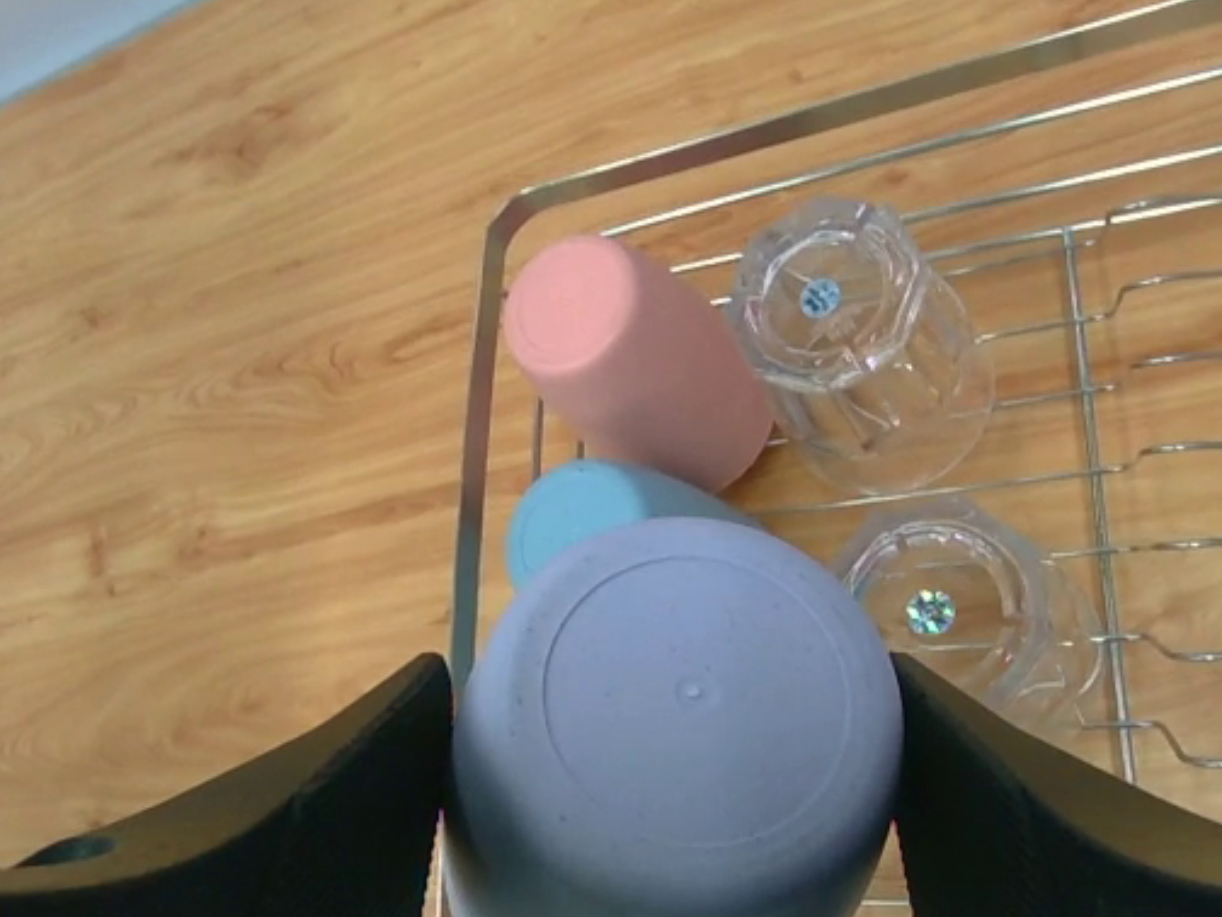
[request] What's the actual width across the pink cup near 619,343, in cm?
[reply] about 6.4 centimeters
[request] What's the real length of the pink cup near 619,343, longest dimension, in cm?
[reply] about 11.6 centimeters
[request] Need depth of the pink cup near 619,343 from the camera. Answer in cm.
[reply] about 30.2 centimeters
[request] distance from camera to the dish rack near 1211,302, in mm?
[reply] about 359 millimeters
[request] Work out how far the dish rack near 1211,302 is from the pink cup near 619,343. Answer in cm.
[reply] about 23.3 centimeters
